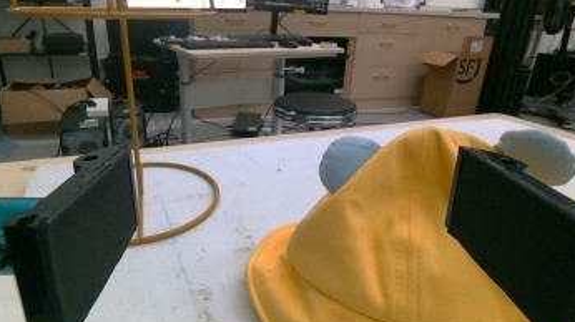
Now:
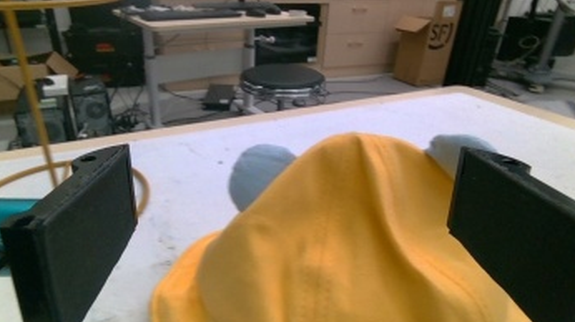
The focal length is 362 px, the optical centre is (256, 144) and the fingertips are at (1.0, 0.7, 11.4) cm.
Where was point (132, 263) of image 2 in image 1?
[215, 247]
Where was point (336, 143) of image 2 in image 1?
[416, 135]
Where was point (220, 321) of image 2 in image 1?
[316, 285]
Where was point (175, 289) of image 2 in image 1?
[265, 264]
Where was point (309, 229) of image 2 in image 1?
[394, 209]
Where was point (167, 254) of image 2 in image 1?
[245, 242]
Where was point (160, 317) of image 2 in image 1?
[256, 285]
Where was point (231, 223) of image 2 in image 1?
[325, 201]
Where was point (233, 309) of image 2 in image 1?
[331, 273]
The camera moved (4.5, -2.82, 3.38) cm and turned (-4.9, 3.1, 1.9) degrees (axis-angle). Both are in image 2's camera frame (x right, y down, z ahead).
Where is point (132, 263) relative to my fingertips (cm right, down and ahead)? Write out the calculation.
Match in image 1: (215, 247)
Lens distortion: small
With the camera's turn undone = (215, 247) rotated by (4.9, -3.1, -1.9) degrees = (199, 216)
Shift in x = 199 - 132 = 67 px
Pixels from centre = 199 - 256 = -57 px
Depth = (focal length · move right - pixels from centre · move ahead) / shift = (362 · 4.5 - (-57) · 3.38) / 67 = (1629 - (-192.66)) / 67 = 1821.66 / 67 = 27.2 cm
Right of the camera = (x - centre x) · depth / focal length = (132 - 256) · 27.2 / 362 = -9.3 cm
Down from the camera = (y - centre y) · depth / focal length = (263 - 144) · 27.2 / 362 = 8.9 cm
Offset = (right, down, depth) - fingertips = (-9.3, 8.9, 27.2) - (1.0, 0.7, 11.4) = (-10.3, 8.2, 15.8) cm
Would the fingertips close on that exact spot? no
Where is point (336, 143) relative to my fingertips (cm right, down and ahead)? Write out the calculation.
Match in image 1: (416, 135)
Lens distortion: small
With the camera's turn undone = (416, 135) rotated by (4.9, -3.1, -1.9) degrees = (393, 100)
Shift in x = 393 - 336 = 57 px
Pixels from centre = 393 - 256 = 137 px
Depth = (focal length · move right - pixels from centre · move ahead) / shift = (362 · 4.5 - 137 · 3.38) / 57 = (1629 - 463.06) / 57 = 1165.94 / 57 = 20.5 cm
Right of the camera = (x - centre x) · depth / focal length = (336 - 256) · 20.5 / 362 = 4.5 cm
Down from the camera = (y - centre y) · depth / focal length = (143 - 144) · 20.5 / 362 = -0.1 cm
Offset = (right, down, depth) - fingertips = (4.5, -0.1, 20.5) - (1.0, 0.7, 11.4) = (3.5, -0.8, 9.1) cm
Would the fingertips close on that exact spot? no
